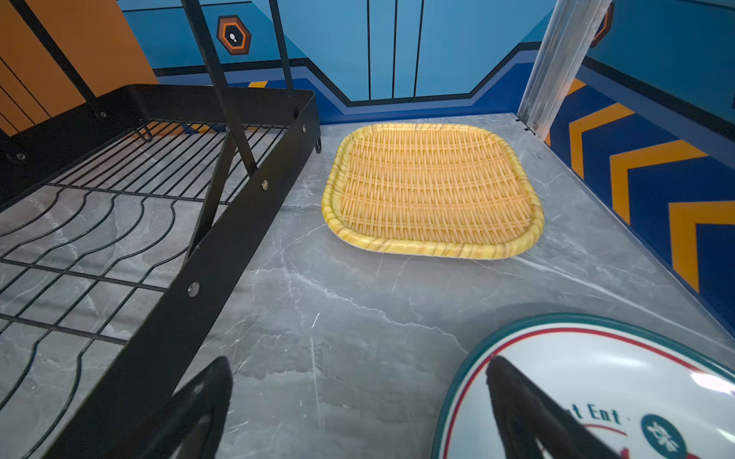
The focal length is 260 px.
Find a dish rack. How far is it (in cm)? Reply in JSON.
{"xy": [154, 152], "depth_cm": 36.9}
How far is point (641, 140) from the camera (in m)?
0.284
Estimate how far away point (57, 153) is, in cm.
31.5
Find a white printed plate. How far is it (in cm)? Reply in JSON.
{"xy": [641, 389], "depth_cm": 15.0}
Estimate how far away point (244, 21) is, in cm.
35.0
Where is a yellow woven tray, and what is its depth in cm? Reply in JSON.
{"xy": [430, 190], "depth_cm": 28.1}
